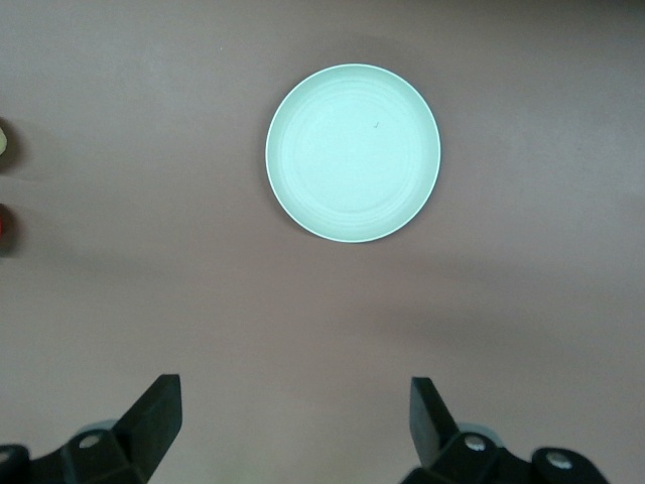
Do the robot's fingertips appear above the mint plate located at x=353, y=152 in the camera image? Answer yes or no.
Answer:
No.
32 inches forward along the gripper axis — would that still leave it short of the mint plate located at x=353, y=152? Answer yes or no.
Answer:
No.
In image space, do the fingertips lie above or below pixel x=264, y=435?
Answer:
In the frame, the fingertips are above pixel x=264, y=435.
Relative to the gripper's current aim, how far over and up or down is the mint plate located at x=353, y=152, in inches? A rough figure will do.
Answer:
2 inches right and 5 inches up, then it's aligned.
